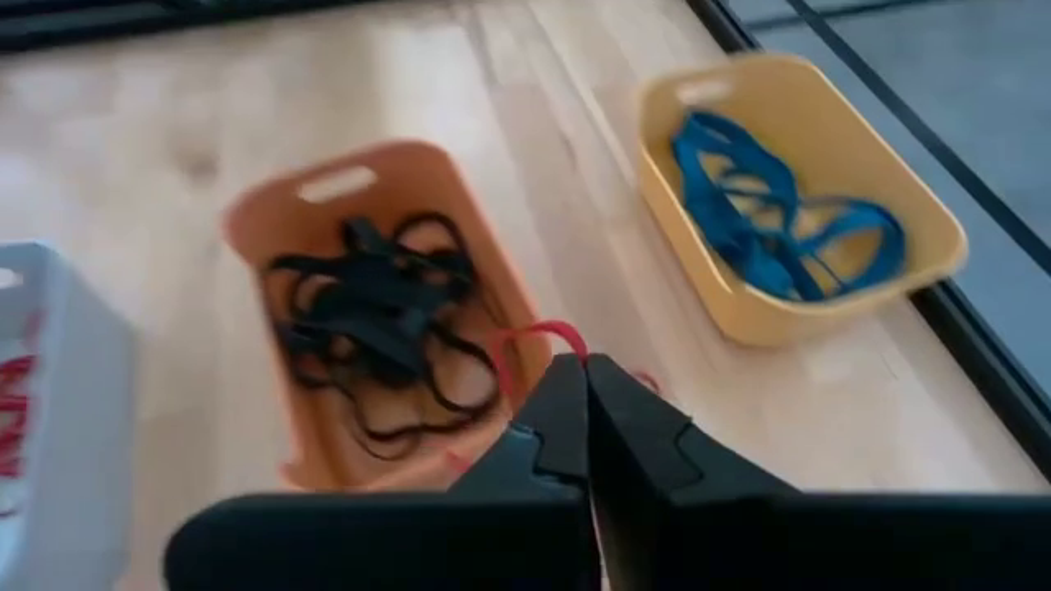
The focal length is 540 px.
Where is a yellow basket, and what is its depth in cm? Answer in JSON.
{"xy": [767, 91], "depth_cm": 40.7}
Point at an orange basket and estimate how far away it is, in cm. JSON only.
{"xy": [403, 174], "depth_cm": 35.6}
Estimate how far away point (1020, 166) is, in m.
1.587
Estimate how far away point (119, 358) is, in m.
0.331
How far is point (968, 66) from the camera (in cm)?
181.9
